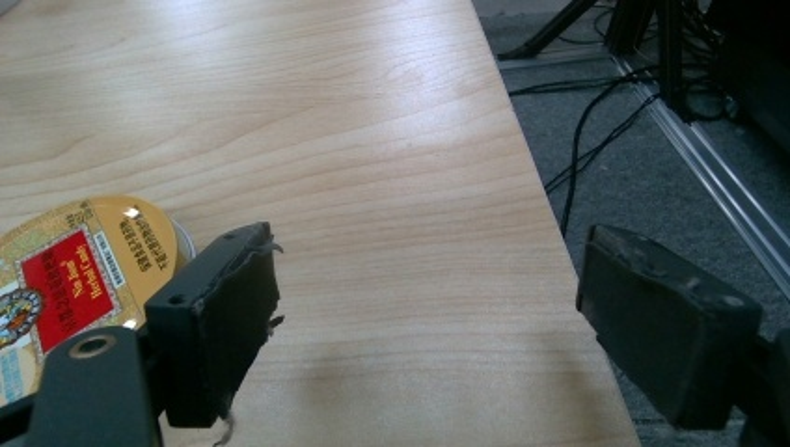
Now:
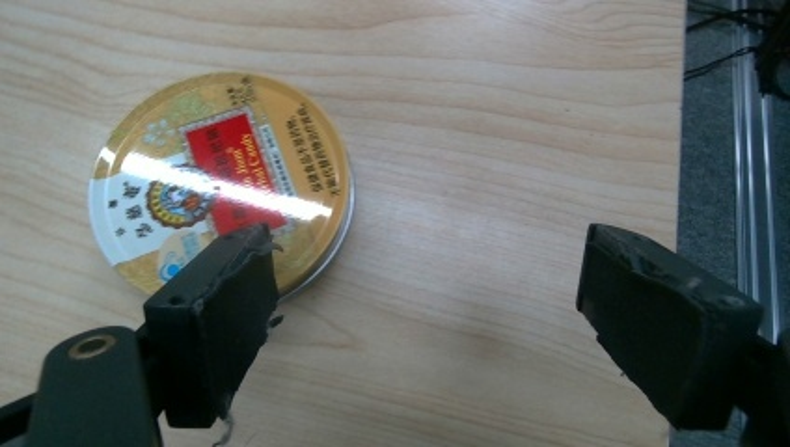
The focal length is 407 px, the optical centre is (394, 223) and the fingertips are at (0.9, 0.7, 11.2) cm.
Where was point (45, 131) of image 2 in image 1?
out of view
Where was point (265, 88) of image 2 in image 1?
[101, 204]
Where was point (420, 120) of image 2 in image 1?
[275, 197]
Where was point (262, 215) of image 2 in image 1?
[89, 308]
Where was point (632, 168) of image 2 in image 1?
[486, 166]
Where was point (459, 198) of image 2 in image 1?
[322, 247]
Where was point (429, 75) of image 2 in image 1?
[279, 161]
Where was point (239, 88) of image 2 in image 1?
[77, 212]
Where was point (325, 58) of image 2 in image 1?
[185, 179]
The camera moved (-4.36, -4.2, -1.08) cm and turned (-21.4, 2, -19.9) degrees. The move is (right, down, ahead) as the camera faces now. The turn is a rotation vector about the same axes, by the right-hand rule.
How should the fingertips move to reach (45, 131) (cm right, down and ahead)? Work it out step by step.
Match in image 1: out of view, so can't triangulate
Depth: about 13.3 cm
Right of the camera = (x - centre x) * depth / focal length = (45 - 394) * 13.3 / 407 = -11.4 cm
Down from the camera = (y - centre y) * depth / focal length = (131 - 223) * 13.3 / 407 = -3.0 cm
Offset = (right, down, depth) - fingertips = (-11.4, -3.0, 13.3) - (0.9, 0.7, 11.2) = (-12.3, -3.7, 2.1) cm
Between the fingers? no
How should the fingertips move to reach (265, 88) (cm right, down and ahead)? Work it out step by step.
Match in image 1: (101, 204)
Lens distortion: small
Corrected for the turn = (101, 204) rotated by (21.4, -2, 19.9) degrees = (90, -85)
Shift in x = 90 - 265 = -175 px
Pixels from centre = 90 - 394 = -304 px
Depth = (focal length * move right - pixels from centre * move ahead) / shift = (407 * (-4.36) - (-304) * (-1.08)) / (-175) = (-1774.52 - 328.32) / (-175) = -2102.84 / (-175) = 12.0 cm
Right of the camera = (x - centre x) * depth / focal length = (265 - 394) * 12.0 / 407 = -3.8 cm
Down from the camera = (y - centre y) * depth / focal length = (88 - 223) * 12.0 / 407 = -4.0 cm
Offset = (right, down, depth) - fingertips = (-3.8, -4.0, 12.0) - (0.9, 0.7, 11.2) = (-4.7, -4.7, 0.8) cm
Between the fingers? no
